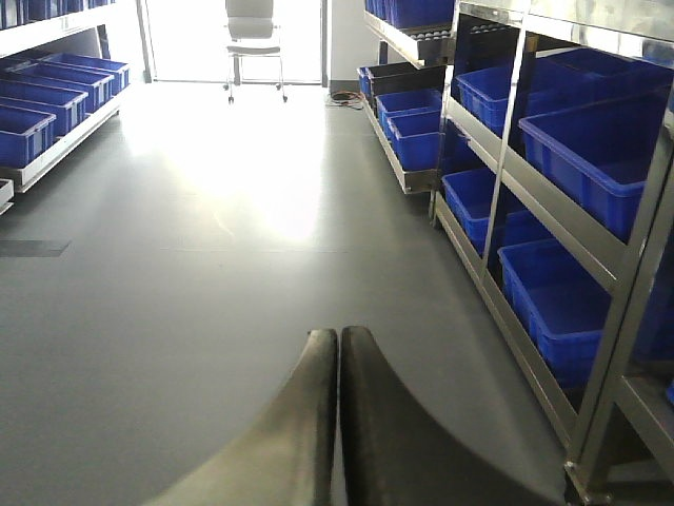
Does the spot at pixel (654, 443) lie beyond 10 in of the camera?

yes

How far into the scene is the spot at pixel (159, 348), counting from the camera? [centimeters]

~159.8 cm

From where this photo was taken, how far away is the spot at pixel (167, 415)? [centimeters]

~135.2 cm

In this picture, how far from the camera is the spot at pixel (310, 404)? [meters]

~0.083 m

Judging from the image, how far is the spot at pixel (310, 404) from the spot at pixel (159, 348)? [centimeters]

~163.6 cm

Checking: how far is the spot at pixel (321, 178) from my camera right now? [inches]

~114.0 in

